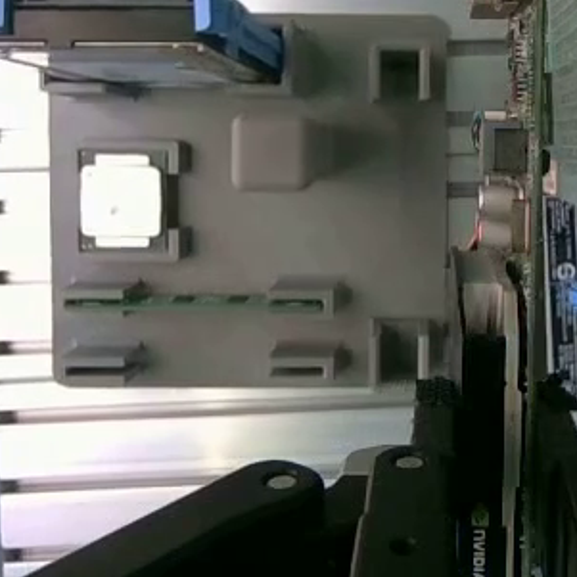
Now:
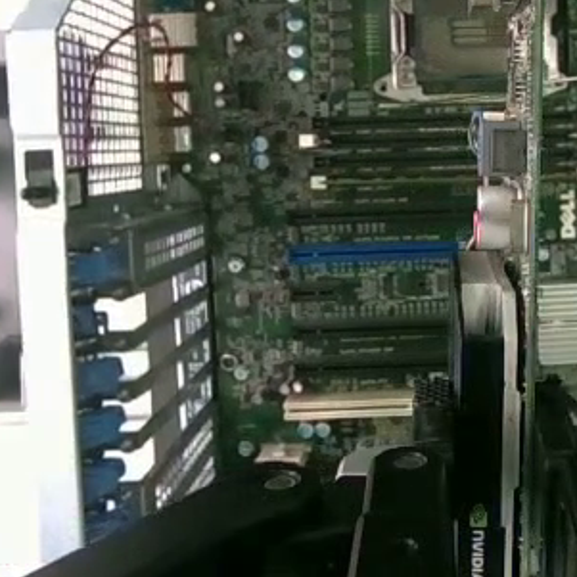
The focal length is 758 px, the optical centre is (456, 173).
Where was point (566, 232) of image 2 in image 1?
out of view
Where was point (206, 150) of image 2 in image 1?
out of view
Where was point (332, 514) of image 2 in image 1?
on the gripper
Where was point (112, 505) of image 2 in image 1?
out of view
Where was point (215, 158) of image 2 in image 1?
out of view
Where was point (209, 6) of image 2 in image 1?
out of view
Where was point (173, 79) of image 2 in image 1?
out of view
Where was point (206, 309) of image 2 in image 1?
out of view
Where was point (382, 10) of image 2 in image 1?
out of view
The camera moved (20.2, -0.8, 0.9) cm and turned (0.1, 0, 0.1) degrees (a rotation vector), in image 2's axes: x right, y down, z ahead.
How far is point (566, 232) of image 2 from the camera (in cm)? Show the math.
Match in image 1: out of view, so can't triangulate
Estimated depth ≈ 41.0 cm
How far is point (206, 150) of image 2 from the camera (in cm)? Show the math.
Match in image 1: out of view, so can't triangulate
Estimated depth ≈ 40.0 cm
